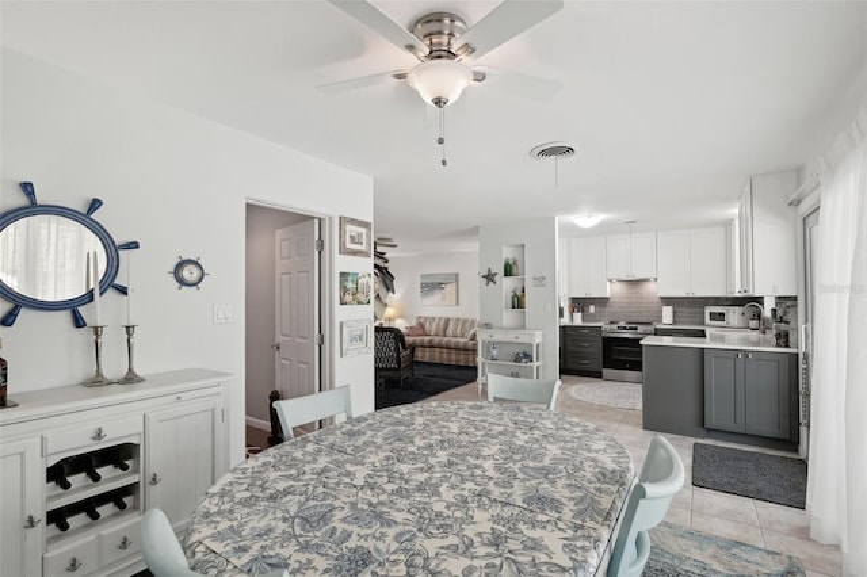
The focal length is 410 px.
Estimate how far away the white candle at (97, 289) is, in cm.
199.1
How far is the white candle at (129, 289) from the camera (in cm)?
217.6
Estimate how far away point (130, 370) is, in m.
2.074
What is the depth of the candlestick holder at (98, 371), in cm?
197.2
